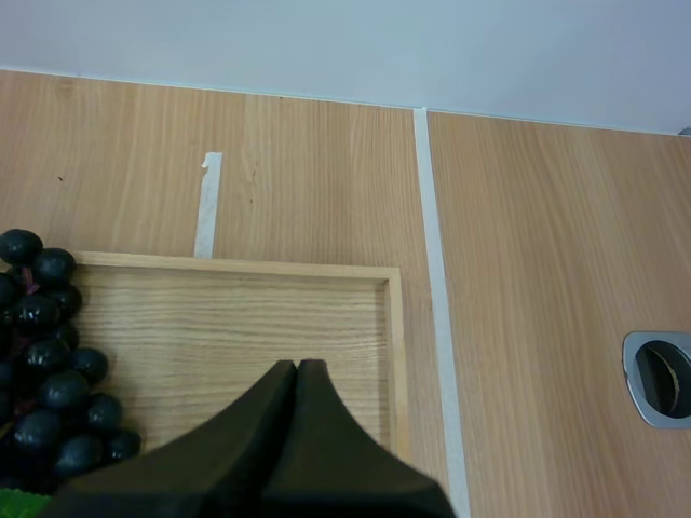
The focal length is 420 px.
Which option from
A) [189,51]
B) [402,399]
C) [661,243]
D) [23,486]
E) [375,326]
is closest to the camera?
[23,486]

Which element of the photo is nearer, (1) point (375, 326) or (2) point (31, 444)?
(2) point (31, 444)

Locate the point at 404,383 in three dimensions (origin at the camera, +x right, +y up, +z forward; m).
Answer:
(0.033, -0.072, 0.249)

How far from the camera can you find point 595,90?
0.338 metres

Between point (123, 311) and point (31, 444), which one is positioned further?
point (123, 311)

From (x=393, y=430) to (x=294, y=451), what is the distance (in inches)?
7.74

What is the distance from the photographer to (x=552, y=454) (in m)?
0.272

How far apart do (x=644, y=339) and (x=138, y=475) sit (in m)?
0.362

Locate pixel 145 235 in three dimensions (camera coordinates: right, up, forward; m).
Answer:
(-0.137, 0.019, 0.281)

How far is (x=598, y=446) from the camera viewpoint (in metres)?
0.279

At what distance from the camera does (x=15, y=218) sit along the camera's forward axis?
0.888 ft

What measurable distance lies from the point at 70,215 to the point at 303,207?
0.512 ft

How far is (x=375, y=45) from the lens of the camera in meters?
0.294

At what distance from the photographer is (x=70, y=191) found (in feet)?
0.927

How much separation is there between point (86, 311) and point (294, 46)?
0.222 m

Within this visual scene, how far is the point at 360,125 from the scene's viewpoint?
0.339 m

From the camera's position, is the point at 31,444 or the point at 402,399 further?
the point at 402,399

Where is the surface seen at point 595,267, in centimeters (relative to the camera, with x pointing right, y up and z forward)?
(19.5, -0.3, 32.8)

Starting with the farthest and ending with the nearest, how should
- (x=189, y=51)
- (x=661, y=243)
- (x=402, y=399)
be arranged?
(x=661, y=243)
(x=189, y=51)
(x=402, y=399)

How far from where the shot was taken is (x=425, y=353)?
28.3 centimetres

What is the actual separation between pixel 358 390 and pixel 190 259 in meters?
0.131

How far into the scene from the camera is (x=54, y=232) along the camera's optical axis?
271mm

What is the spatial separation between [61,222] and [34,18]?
132 millimetres
